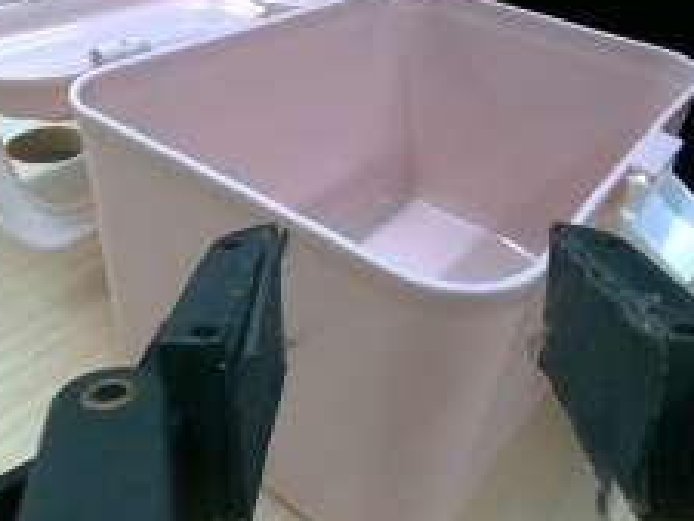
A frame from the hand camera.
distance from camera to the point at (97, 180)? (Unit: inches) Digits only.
8

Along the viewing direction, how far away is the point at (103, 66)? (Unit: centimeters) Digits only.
22

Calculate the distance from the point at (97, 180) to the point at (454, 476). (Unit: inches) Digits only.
6

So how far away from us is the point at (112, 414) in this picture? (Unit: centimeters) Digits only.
7

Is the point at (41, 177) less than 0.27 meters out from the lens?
No

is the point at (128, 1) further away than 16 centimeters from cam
Yes

